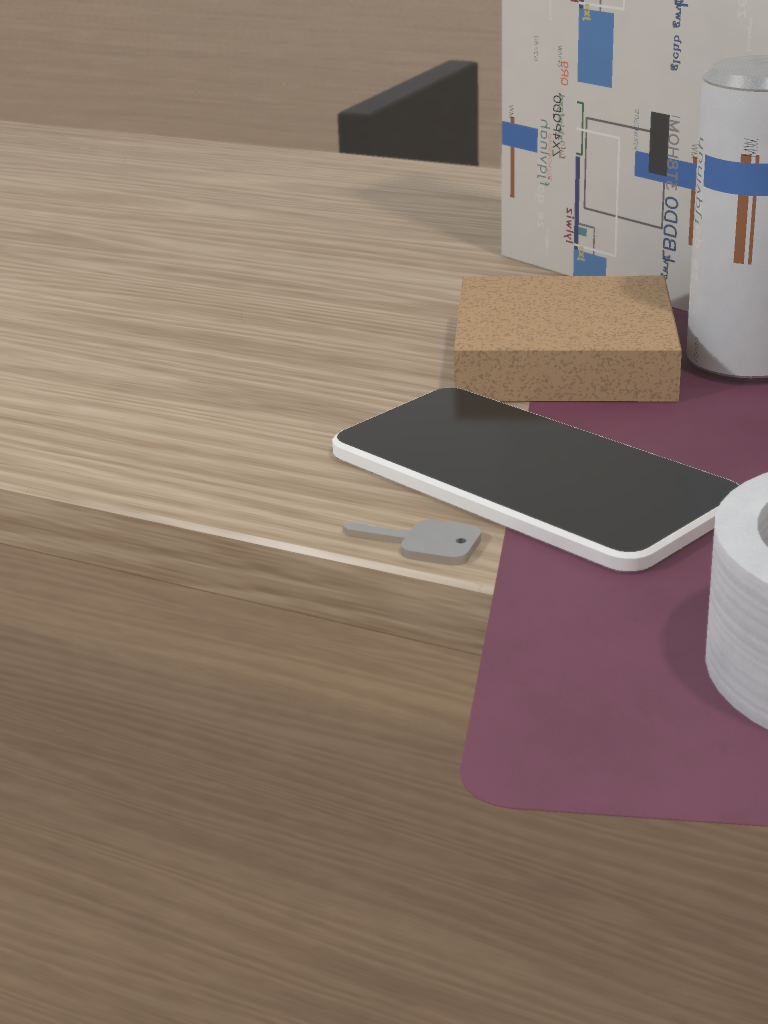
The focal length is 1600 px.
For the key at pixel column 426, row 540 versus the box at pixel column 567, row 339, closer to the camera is the key.
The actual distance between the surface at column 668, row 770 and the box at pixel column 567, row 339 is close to 28.0 centimetres.
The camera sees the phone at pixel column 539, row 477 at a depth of 61.3 centimetres.
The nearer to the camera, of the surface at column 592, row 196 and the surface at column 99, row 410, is the surface at column 99, row 410.
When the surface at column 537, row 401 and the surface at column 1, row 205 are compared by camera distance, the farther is the surface at column 1, row 205.
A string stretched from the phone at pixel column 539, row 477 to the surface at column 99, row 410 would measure 21.1 centimetres.
